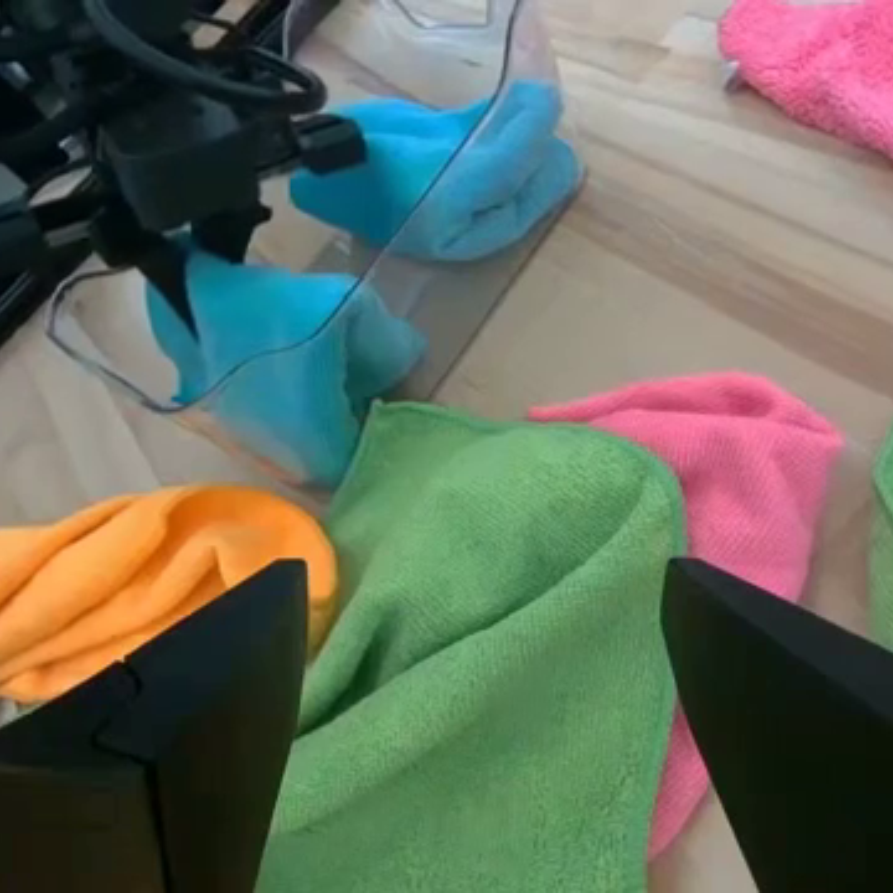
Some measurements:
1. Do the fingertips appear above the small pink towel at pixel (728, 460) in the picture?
No
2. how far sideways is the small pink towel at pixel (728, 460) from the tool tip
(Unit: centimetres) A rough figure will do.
Right by 9 cm
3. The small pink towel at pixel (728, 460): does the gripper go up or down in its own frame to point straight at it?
Down
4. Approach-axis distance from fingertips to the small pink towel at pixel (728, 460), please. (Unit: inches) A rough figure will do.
6 in
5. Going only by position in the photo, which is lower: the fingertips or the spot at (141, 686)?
The spot at (141, 686)
